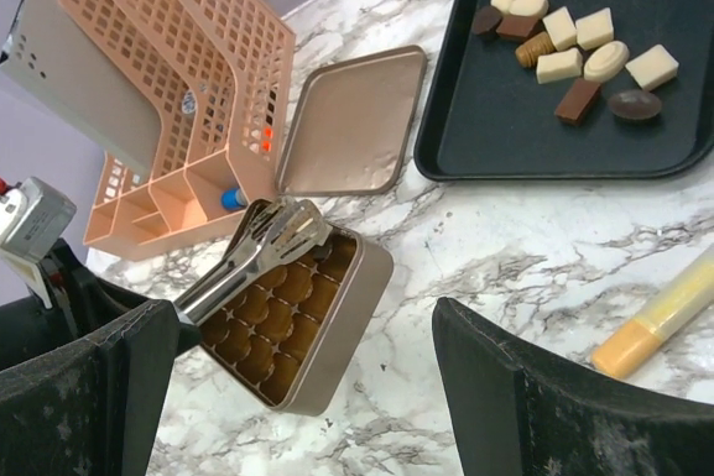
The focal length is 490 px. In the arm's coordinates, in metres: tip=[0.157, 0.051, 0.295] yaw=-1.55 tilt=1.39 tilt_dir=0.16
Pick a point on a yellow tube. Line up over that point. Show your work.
Yellow tube: pixel (687, 294)
Going straight down, the gripper lands at: (559, 415)
Error right in the picture ≈ 0.098 m
Error up in the picture ≈ 0.064 m
Picture right, in the arm's axes = (cos(yaw), sin(yaw)) = (cos(-1.55), sin(-1.55)) = (0.021, -1.000)
Picture up, in the arm's axes = (-sin(yaw), cos(yaw)) = (1.000, 0.021)
Move = error right × picture right + error up × picture up = 0.098 × (0.021, -1.000) + 0.064 × (1.000, 0.021) = (0.066, -0.097) m
Target = tip + move = (0.157, 0.051) + (0.066, -0.097) = (0.223, -0.046) m
Length of the move = √(0.066² + (-0.097)²) = 0.117 m
Lined up before moving (within 0.02 m)? 0.117 ≥ 0.02, so no
